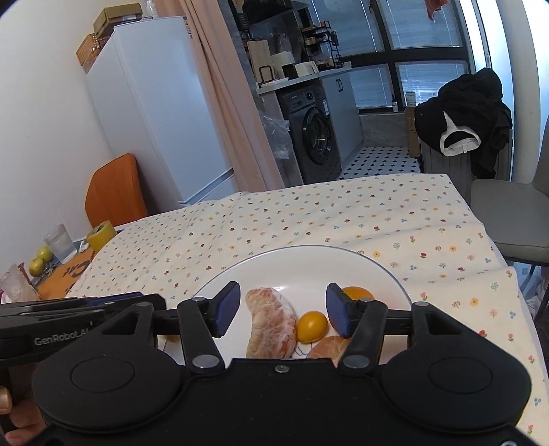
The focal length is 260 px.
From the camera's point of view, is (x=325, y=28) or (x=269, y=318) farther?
(x=325, y=28)

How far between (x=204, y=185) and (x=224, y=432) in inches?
45.86

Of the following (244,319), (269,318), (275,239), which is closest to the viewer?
(269,318)

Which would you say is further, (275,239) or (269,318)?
(275,239)

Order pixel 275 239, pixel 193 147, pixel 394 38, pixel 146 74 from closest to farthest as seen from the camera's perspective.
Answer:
pixel 275 239, pixel 146 74, pixel 193 147, pixel 394 38

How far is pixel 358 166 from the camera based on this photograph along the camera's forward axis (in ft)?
7.31

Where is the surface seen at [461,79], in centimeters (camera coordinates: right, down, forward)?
(74.1, -61.3, 72.9)

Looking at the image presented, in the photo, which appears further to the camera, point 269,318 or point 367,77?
point 367,77

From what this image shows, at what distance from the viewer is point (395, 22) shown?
1.67 m

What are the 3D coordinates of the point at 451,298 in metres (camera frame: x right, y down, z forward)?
(0.148, 0.063, 0.183)

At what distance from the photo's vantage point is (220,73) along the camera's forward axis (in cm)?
102.8

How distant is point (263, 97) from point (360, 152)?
4.614 feet

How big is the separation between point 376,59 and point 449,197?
2469 mm

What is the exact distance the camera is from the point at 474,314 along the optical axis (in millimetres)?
164

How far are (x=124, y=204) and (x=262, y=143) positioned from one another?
0.76 m

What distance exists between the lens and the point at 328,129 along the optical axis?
191.9cm

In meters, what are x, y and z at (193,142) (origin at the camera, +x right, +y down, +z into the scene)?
(-0.396, -0.376, 1.040)

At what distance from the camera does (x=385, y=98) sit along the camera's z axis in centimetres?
225.4

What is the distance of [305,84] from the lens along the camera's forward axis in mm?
1630

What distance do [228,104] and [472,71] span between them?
2.14m

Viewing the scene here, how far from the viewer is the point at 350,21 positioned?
6.277 ft

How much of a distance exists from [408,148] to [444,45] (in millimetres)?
1162

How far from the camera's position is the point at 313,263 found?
0.25 meters
